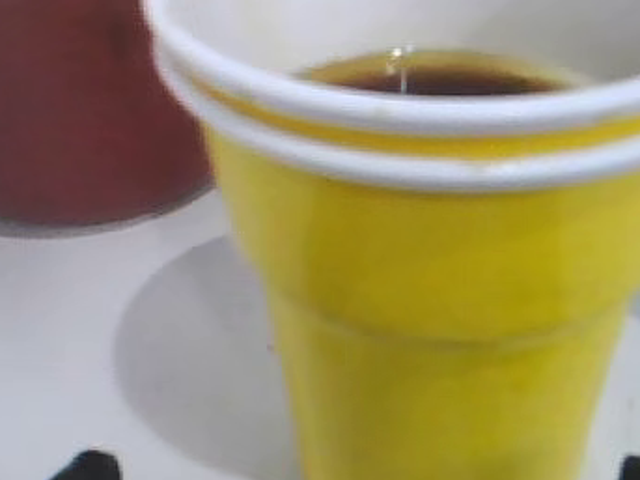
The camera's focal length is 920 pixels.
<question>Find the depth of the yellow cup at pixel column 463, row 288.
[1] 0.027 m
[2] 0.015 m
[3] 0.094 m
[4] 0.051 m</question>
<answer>[3] 0.094 m</answer>
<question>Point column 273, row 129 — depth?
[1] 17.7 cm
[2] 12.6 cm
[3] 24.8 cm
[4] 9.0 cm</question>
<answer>[4] 9.0 cm</answer>
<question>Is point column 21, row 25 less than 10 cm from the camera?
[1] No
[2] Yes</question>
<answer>[1] No</answer>
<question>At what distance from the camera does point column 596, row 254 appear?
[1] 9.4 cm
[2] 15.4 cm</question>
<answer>[1] 9.4 cm</answer>
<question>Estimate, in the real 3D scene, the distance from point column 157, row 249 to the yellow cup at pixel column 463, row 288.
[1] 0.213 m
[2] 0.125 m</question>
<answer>[2] 0.125 m</answer>
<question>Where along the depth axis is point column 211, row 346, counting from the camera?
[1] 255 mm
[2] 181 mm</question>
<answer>[2] 181 mm</answer>
